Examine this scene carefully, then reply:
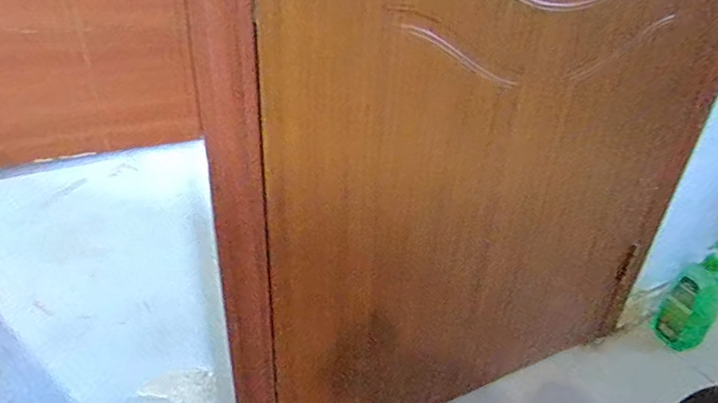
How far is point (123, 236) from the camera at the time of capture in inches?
19.18

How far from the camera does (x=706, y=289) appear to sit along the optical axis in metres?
1.003

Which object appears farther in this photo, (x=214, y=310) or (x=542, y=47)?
(x=542, y=47)

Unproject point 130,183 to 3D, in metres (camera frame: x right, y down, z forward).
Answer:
(-0.221, -0.018, 0.458)

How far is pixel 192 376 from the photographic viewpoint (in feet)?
2.038

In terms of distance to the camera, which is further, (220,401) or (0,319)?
(220,401)

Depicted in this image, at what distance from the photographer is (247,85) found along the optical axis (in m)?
0.463

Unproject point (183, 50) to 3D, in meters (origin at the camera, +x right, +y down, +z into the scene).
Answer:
(-0.156, -0.135, 0.418)

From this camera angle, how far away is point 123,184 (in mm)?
456

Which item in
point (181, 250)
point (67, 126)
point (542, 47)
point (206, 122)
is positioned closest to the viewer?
point (67, 126)

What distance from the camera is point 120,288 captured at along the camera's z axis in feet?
1.702

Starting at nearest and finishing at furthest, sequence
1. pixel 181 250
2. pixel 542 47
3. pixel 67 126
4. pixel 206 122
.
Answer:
pixel 67 126 → pixel 206 122 → pixel 181 250 → pixel 542 47

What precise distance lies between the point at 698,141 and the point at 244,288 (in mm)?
849

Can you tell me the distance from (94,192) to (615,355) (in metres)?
1.035

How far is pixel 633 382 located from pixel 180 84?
3.360 ft

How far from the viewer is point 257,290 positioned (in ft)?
1.933

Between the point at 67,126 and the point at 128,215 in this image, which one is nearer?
the point at 67,126

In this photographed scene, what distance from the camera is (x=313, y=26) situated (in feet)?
1.534

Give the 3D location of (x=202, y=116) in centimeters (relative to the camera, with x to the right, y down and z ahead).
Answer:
(-15.1, -8.2, 45.6)

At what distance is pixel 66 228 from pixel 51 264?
0.144ft

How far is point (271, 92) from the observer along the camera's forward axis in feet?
1.572

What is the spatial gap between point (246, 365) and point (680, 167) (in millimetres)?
891

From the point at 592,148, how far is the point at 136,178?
2.692 feet
